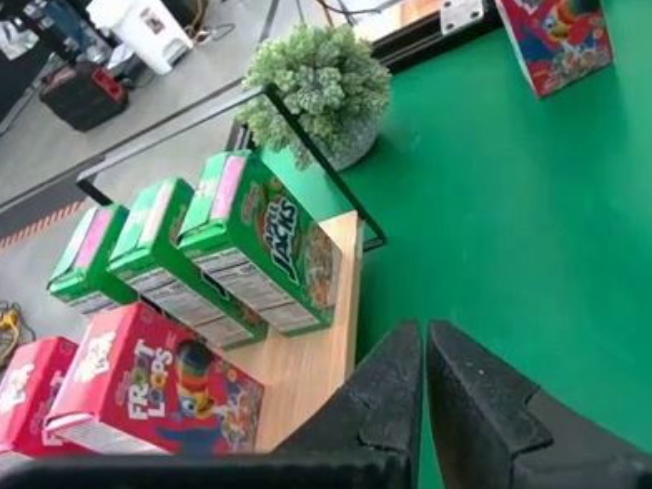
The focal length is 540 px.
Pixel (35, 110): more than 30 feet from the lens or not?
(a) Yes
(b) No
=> (b) No
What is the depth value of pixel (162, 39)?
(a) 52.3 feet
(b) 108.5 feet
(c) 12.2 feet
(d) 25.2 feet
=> (c) 12.2 feet
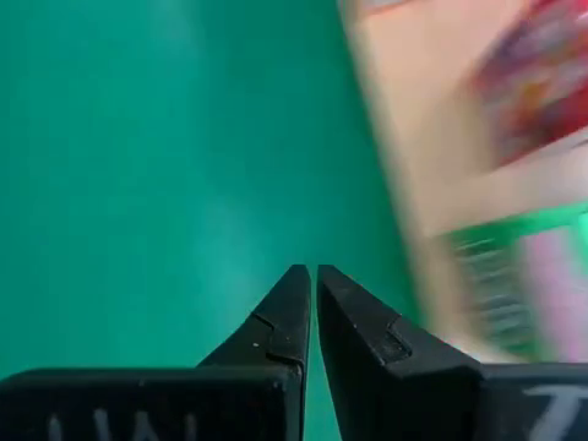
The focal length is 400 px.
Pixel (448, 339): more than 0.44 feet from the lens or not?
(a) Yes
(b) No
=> (a) Yes
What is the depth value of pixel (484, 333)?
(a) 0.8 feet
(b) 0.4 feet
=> (a) 0.8 feet
